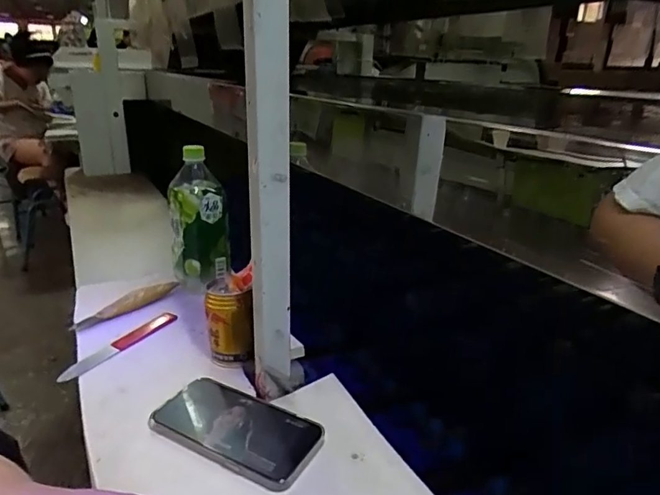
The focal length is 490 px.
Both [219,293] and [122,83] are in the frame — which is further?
[122,83]

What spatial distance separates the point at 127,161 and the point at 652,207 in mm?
1453

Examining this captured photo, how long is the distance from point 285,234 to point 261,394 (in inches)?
6.98

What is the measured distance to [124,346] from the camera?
0.610 metres

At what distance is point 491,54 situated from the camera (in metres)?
1.767

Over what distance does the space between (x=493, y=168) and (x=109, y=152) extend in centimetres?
118.9

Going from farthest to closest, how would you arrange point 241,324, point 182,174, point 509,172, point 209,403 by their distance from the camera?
1. point 509,172
2. point 182,174
3. point 241,324
4. point 209,403

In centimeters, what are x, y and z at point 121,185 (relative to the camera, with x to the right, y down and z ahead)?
(-60.5, -17.9, 143.0)

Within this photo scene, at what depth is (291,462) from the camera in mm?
436

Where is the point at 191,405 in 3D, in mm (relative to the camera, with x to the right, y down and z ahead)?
(-140, 160, 498)

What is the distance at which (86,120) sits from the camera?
1629 millimetres

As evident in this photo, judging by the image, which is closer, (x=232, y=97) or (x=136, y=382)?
(x=136, y=382)

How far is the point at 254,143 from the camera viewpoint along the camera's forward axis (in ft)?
1.440

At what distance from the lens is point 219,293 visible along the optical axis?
56.4cm

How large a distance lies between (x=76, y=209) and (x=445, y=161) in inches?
37.19

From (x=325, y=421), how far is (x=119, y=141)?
1.358m

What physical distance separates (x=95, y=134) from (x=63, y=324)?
3.445ft

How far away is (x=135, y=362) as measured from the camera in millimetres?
578

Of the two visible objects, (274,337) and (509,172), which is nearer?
(274,337)

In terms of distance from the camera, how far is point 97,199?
1.313m

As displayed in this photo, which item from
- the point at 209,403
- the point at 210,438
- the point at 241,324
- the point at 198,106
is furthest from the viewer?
the point at 198,106

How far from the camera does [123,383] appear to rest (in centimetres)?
53.7

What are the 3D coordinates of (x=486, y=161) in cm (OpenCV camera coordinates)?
(36.2, -19.8, 114.3)
